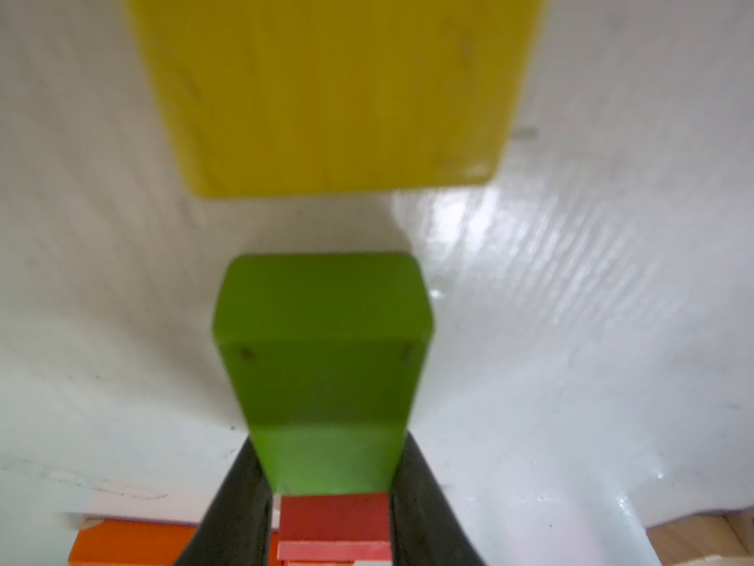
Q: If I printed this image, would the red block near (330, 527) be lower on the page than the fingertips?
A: yes
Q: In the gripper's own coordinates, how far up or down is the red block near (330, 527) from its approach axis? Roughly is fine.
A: down 47 millimeters
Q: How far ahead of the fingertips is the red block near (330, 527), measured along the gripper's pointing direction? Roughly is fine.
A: 6 millimeters
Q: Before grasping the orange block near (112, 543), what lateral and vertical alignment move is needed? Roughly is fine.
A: left 92 millimeters, then down 82 millimeters
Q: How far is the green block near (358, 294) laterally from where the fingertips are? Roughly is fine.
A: right 4 millimeters
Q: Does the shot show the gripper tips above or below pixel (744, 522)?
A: above
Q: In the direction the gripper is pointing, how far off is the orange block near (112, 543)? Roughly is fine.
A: 17 millimeters
